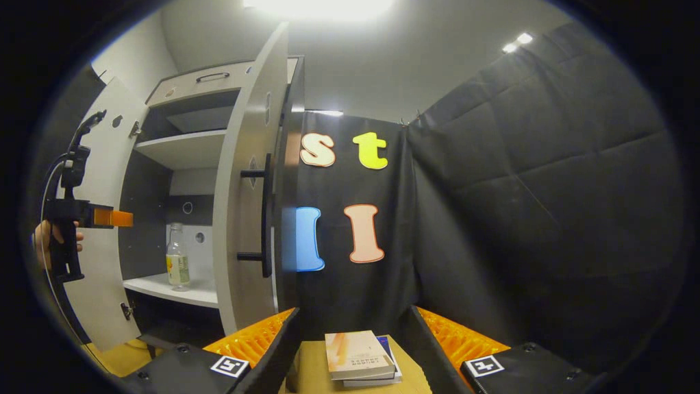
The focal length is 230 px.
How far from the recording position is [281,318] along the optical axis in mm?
124

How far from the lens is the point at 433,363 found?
0.072m

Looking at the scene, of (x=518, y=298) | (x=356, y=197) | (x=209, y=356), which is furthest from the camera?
(x=356, y=197)

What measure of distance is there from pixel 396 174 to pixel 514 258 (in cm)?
81.0

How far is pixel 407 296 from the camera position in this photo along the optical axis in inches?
37.57

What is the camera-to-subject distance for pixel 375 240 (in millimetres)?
1024

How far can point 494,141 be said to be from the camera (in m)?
0.699

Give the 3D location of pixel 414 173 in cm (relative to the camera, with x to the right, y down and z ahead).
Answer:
(36.5, -16.1, 120.6)

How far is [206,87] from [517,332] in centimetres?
136.0

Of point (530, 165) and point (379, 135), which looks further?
point (379, 135)

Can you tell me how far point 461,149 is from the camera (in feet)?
2.880

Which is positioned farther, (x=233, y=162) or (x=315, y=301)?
(x=315, y=301)

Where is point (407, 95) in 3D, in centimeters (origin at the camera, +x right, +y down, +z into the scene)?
(47.6, -99.4, 163.1)

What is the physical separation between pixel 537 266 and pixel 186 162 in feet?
4.140

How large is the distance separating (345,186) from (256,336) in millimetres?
1003

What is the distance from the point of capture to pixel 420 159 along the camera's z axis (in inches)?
46.04

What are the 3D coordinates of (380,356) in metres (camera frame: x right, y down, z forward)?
(0.091, 0.543, 0.485)

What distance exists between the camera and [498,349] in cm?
6.3

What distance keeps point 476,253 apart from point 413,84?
5.456 feet

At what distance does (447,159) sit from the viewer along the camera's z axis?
963 mm

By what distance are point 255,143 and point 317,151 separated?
838mm

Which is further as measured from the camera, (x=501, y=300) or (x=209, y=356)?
(x=501, y=300)

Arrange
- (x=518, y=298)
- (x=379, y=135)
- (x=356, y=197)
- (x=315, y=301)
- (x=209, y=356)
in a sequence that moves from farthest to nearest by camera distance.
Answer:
(x=379, y=135) → (x=356, y=197) → (x=315, y=301) → (x=518, y=298) → (x=209, y=356)
